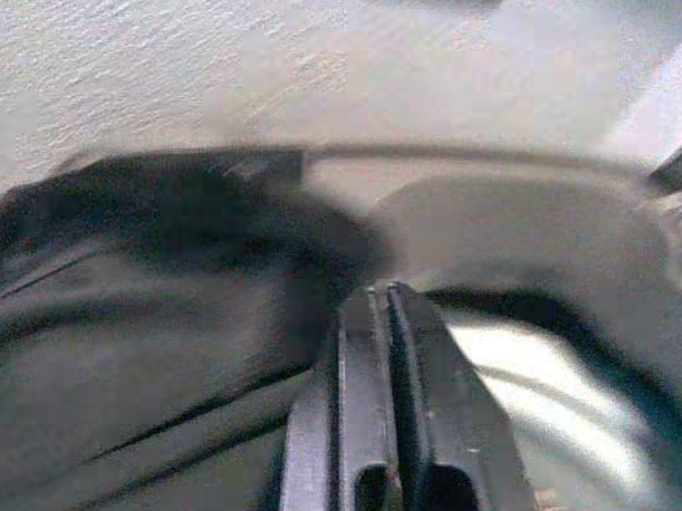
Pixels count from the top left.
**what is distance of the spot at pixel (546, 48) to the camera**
The distance between the lens and the spot at pixel (546, 48) is 45.7cm.

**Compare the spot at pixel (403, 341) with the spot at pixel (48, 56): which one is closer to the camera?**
Of the spot at pixel (403, 341) and the spot at pixel (48, 56), nearest the camera position is the spot at pixel (403, 341).

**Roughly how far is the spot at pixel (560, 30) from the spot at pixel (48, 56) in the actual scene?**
In the real scene, the spot at pixel (560, 30) and the spot at pixel (48, 56) are separated by 40.2cm, point to point.

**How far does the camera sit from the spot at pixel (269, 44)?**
The spot at pixel (269, 44) sits 37.5cm from the camera.

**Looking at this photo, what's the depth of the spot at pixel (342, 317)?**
The photo places the spot at pixel (342, 317) at a depth of 9.4cm.

